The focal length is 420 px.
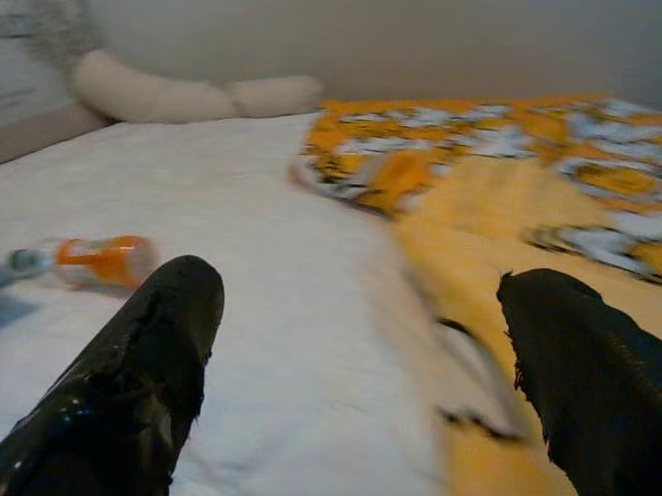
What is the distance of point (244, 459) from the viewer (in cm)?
27.4

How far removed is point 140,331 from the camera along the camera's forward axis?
6.7 centimetres

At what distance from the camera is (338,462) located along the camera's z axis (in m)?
0.265

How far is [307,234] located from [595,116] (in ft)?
2.604

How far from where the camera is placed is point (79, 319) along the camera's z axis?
1.335 feet

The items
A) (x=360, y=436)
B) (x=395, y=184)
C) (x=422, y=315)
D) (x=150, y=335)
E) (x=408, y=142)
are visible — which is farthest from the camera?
(x=408, y=142)

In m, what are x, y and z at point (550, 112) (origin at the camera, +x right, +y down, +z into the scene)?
(0.532, -0.321, 1.012)

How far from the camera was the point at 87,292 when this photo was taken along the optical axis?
17.61 inches

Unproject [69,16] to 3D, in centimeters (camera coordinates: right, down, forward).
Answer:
(-74.4, -65.3, 119.9)

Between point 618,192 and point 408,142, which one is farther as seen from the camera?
point 408,142

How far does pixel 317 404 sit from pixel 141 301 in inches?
9.74

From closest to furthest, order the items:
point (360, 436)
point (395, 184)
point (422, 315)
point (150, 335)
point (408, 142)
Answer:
point (150, 335)
point (360, 436)
point (422, 315)
point (395, 184)
point (408, 142)

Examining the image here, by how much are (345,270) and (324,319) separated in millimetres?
87

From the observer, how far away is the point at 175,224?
1.957 feet

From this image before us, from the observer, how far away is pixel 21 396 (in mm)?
330

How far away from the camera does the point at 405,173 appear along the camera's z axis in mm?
522

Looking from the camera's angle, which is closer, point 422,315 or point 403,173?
point 422,315

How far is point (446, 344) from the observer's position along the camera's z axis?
0.288 m

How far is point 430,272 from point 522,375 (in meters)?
0.239

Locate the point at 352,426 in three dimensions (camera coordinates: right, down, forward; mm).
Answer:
(14, 122, 282)

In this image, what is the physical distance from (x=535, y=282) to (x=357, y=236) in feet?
1.424

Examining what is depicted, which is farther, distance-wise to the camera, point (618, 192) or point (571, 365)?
point (618, 192)

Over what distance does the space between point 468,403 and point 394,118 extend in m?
0.925
